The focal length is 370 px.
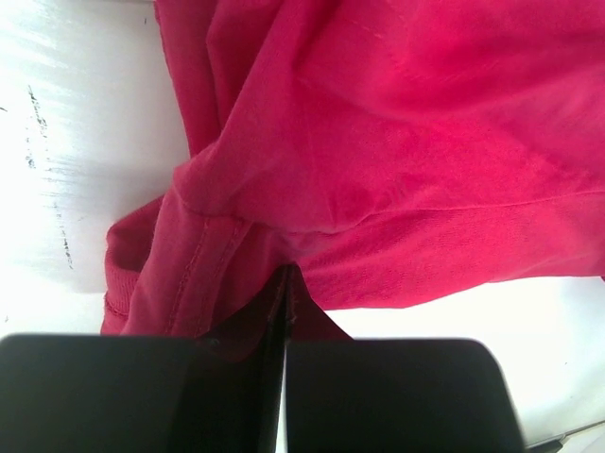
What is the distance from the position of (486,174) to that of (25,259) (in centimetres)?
16.2

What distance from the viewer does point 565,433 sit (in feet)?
1.92

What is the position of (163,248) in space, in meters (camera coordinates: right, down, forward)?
(-0.035, 0.005, 0.094)

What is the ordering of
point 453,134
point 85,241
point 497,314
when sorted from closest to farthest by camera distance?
1. point 85,241
2. point 453,134
3. point 497,314

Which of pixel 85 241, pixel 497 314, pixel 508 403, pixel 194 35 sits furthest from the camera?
pixel 497 314

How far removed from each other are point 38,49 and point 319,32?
66 millimetres

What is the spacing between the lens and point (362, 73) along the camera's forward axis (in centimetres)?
9.9

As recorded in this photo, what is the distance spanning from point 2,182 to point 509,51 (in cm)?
15.7

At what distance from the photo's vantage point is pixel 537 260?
188mm

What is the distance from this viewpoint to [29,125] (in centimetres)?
9.0

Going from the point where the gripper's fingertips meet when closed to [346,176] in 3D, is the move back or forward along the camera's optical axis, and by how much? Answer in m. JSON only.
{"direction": "back", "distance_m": 0.032}

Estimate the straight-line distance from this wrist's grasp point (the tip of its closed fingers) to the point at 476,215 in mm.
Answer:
84

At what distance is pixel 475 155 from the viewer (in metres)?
0.14

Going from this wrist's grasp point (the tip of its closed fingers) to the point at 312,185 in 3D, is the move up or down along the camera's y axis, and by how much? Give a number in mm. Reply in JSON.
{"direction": "up", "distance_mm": 30}

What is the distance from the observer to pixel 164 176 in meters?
0.11

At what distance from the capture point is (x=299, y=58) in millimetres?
93

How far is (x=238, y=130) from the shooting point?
0.292ft

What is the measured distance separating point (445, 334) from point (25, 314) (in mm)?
219

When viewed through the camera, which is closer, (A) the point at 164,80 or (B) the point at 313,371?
(B) the point at 313,371

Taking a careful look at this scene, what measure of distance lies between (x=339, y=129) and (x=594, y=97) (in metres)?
0.11

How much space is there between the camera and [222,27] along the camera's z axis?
0.282 ft

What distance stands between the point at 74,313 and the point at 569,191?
0.21 m

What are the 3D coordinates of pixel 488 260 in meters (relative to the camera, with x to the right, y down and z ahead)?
(0.088, 0.015, 0.173)

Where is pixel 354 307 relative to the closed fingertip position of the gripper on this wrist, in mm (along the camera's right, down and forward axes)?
(30, 19, 17)

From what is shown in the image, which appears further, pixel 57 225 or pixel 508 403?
pixel 57 225

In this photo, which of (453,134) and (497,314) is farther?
(497,314)

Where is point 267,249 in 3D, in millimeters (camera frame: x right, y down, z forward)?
(-10, 6, 113)
